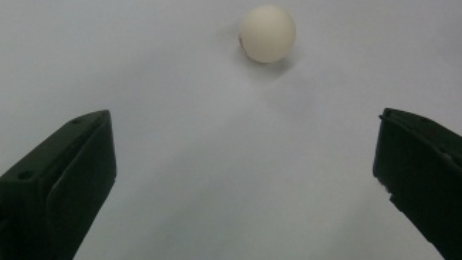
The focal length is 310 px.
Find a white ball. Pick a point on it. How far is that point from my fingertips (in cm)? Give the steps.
Where the fingertips would meet: pixel (240, 125), depth ≈ 11.4 cm
White ball: pixel (267, 37), depth ≈ 20.4 cm
Ahead = object depth − fingertip depth = 20.4 − 11.4 = 9.0 cm
Right of the fingertips ≈ 2.5 cm
Down from the fingertips ≈ -5.2 cm
Distance = √(ahead² + right² + down²) = √(9.0² + 2.5² + (-5.2)²) = 10.7 cm
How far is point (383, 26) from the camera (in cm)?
27.0
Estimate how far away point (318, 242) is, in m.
0.160
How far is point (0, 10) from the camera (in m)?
0.231
